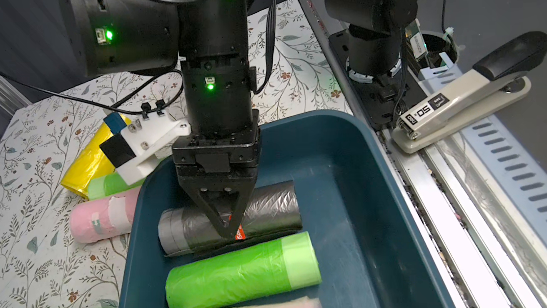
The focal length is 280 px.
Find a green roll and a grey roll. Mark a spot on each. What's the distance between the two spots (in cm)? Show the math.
Green roll: pixel (272, 268), depth ~ 24.8 cm
Grey roll: pixel (189, 235), depth ~ 28.4 cm
Gap across the image ~ 8.3 cm
Depth gap = 28.4 - 24.8 = 3.6 cm
Straight-line distance = sqrt(gap across the image**2 + depth gap**2) = sqrt(8.3**2 + 3.6**2) = 9.0 cm
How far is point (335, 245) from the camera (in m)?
0.285
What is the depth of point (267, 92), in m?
0.441
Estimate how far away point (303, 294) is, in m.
0.269
